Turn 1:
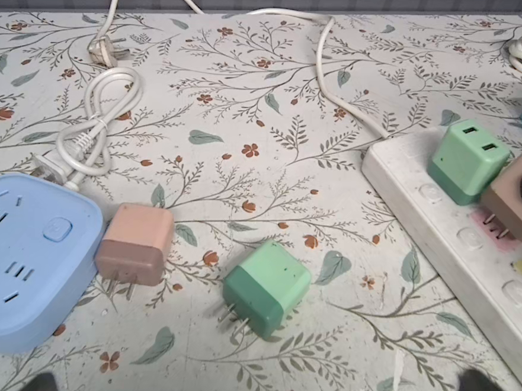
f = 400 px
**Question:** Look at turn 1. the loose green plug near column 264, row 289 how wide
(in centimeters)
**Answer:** 5.0 centimetres.

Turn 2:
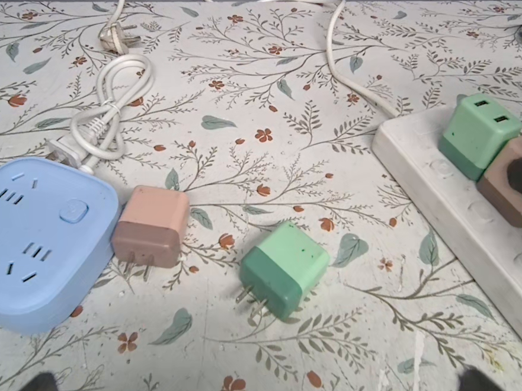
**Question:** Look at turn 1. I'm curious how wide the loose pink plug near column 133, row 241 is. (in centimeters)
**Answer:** 4.4 centimetres.

